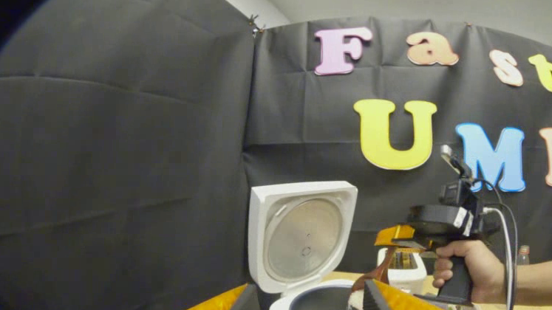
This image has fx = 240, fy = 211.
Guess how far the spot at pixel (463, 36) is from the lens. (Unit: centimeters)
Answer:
That's 76.8 cm.
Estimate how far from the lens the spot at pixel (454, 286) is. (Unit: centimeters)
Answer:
Estimated at 17.1 cm.
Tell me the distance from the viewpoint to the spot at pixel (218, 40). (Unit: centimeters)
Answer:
Its depth is about 99.7 cm.
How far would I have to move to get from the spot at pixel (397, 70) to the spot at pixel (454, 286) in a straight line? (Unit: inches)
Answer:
The distance is about 41.0 in.
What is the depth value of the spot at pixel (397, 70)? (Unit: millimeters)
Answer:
Estimated at 928 mm.
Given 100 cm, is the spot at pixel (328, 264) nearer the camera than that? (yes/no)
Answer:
Yes
